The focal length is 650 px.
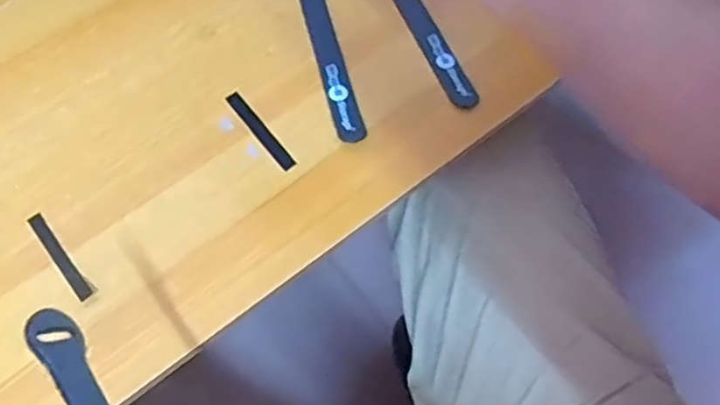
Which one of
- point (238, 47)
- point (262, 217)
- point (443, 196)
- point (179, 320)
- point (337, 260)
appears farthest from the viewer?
point (337, 260)

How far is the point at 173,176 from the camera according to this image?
0.429 meters

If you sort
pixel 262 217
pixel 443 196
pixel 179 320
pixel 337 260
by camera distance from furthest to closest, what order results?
pixel 337 260 > pixel 443 196 > pixel 262 217 > pixel 179 320

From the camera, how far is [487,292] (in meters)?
0.500

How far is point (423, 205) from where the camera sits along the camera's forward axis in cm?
53.3

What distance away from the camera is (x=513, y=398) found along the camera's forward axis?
48.1cm

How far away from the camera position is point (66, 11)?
465 mm

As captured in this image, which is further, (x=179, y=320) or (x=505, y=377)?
(x=505, y=377)

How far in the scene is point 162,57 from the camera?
0.462m

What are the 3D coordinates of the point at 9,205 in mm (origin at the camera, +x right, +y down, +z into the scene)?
(-227, 2, 399)

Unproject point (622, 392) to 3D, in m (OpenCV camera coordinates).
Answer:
(0.172, 0.126, 0.456)

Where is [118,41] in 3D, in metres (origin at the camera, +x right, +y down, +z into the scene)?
(-0.176, -0.117, 0.462)

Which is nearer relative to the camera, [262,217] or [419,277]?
[262,217]

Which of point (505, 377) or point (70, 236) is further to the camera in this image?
point (505, 377)

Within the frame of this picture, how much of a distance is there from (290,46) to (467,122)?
0.138m

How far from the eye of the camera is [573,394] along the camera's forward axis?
45.7cm

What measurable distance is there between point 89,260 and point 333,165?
0.170m

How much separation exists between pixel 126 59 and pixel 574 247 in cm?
35.4

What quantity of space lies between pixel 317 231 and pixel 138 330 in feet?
0.419

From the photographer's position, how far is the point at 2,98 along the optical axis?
42.9 cm

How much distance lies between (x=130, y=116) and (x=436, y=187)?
23.8cm

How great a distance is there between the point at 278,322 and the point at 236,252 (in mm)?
520

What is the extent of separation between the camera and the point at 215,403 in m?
0.819
